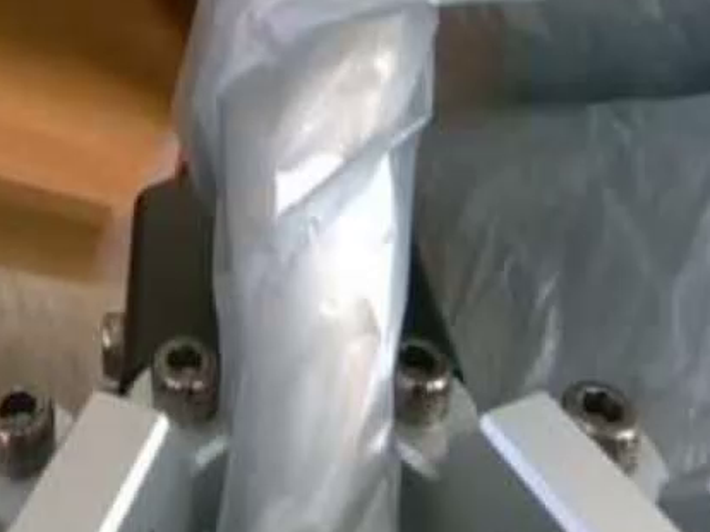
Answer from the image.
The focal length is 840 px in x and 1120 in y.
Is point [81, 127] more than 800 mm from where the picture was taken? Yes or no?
No
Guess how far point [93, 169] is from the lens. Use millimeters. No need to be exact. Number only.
440
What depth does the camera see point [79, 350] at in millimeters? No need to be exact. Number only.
460
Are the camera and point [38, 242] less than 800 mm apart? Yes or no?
Yes
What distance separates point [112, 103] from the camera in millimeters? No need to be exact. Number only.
474
